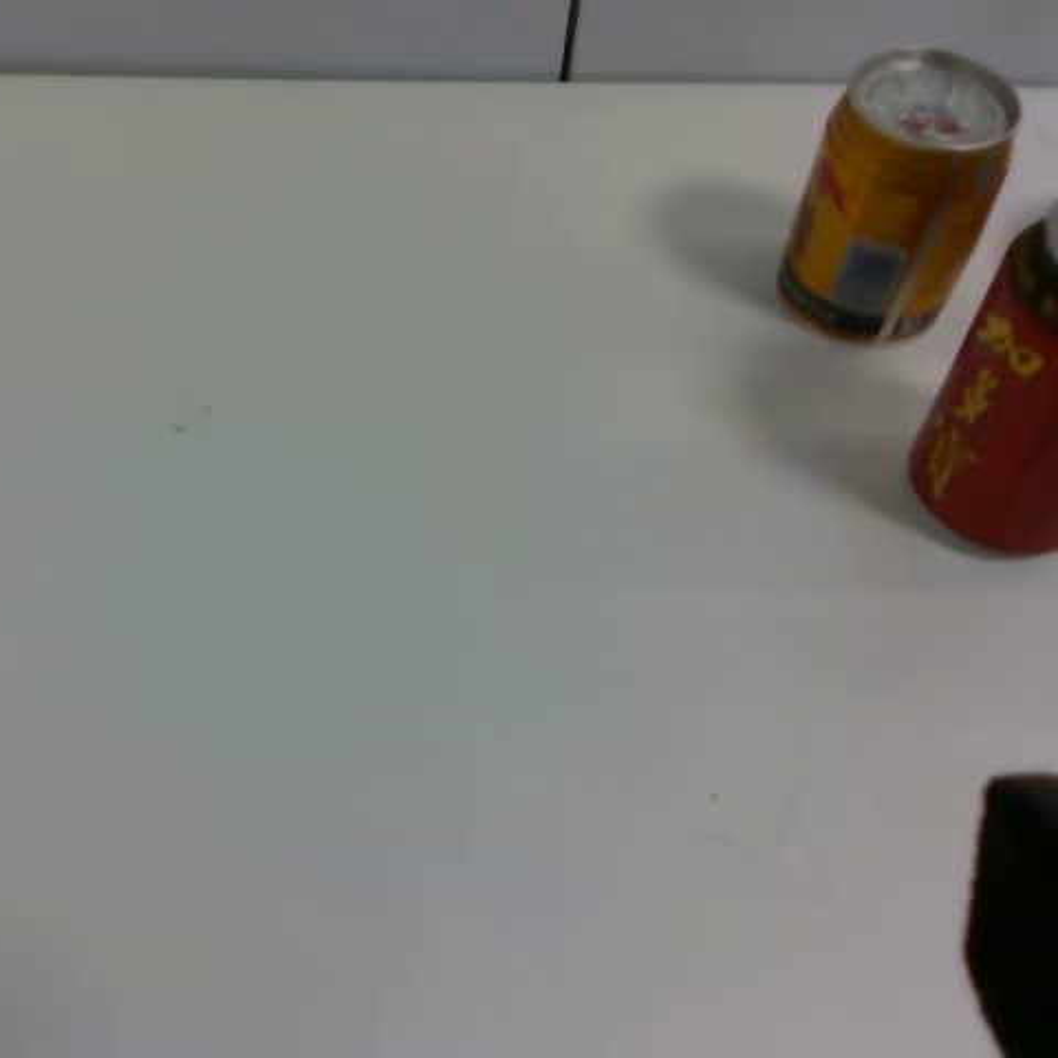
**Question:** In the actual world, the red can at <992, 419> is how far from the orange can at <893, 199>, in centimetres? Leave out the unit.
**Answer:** 9.3

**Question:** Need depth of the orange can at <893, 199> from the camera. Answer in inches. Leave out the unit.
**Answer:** 17.9

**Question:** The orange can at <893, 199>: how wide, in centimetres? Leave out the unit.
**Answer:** 6.0

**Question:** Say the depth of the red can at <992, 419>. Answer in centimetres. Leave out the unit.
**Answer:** 40.3

